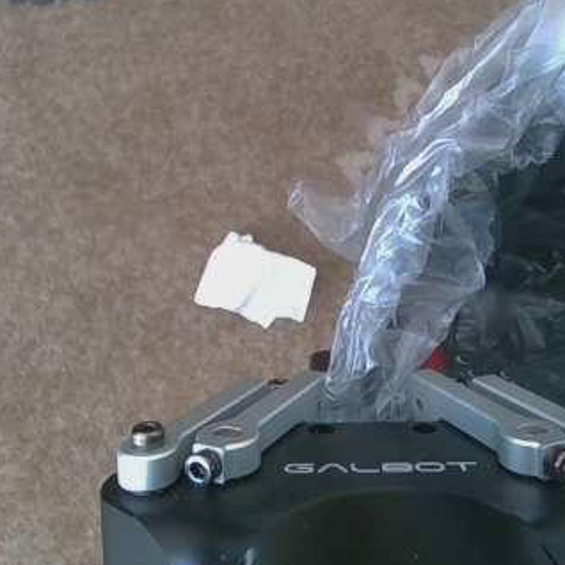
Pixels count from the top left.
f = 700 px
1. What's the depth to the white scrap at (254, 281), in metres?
0.504 m.
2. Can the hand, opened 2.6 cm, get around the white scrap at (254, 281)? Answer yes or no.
No.
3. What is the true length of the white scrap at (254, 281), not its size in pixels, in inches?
3.0 in.
